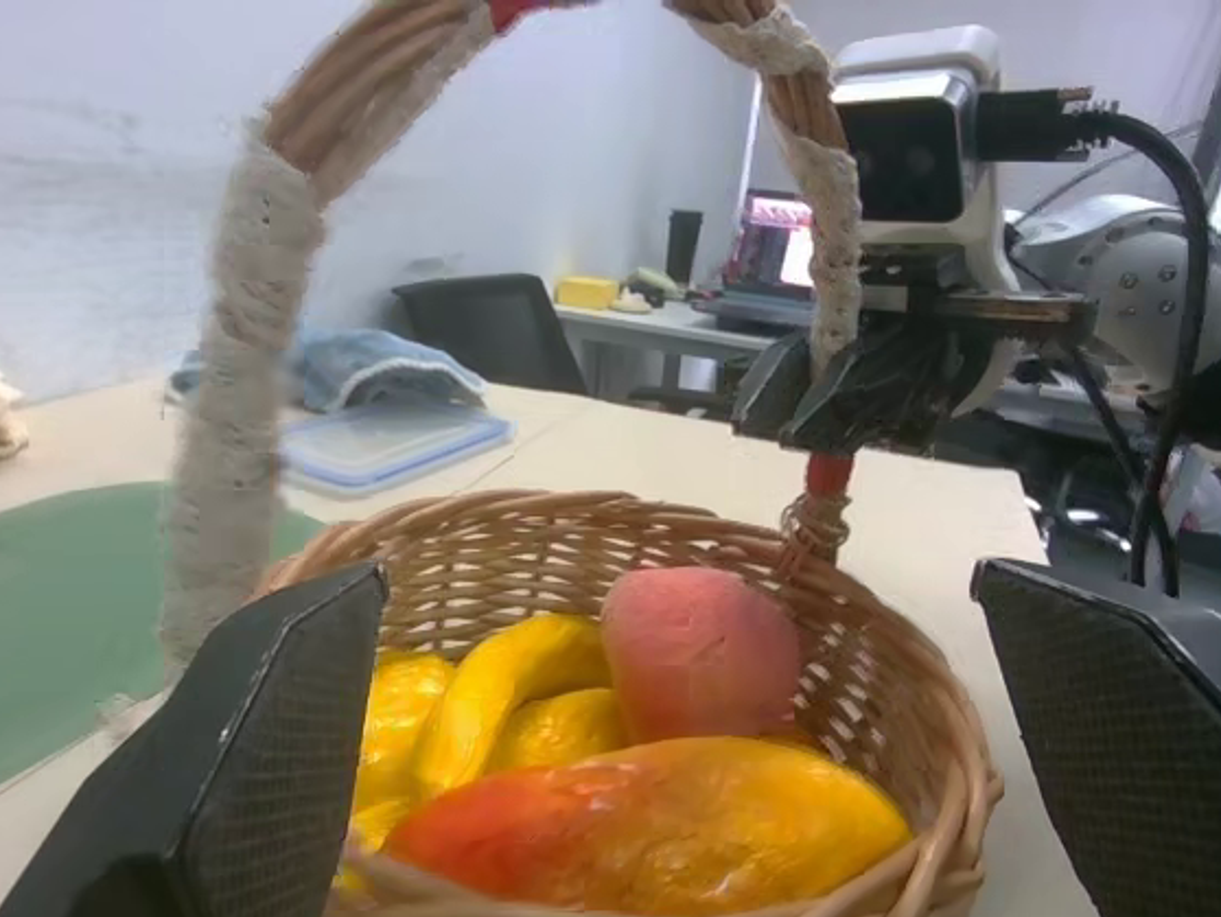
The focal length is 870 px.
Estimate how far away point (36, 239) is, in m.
0.797
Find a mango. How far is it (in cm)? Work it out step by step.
Position in the image: (703, 826)
Edges: (394, 828), (909, 828)
Size in pixels = 909 - 394 = 515 px
Real size ≈ 11.9 cm
Depth = focal length × real size / size in pixels = 870 × 11.9 / 515 = 20.1 cm
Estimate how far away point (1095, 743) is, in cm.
7.8
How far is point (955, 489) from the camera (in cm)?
74.9
